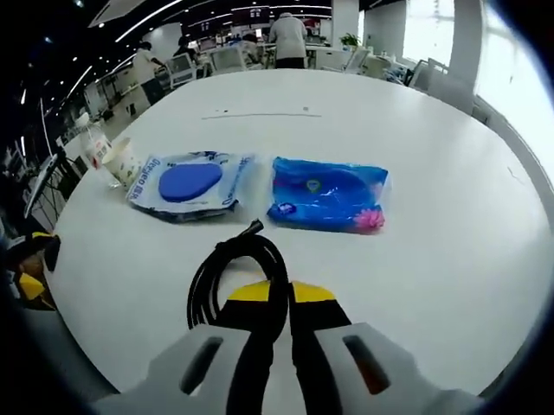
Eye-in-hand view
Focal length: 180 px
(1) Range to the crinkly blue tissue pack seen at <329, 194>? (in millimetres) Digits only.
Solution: 198
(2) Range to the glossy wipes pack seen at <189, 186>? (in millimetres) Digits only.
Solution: 227
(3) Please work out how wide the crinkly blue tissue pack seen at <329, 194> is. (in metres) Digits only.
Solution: 0.074
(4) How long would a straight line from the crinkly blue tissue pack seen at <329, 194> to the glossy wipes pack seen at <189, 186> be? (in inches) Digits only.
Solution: 7.1
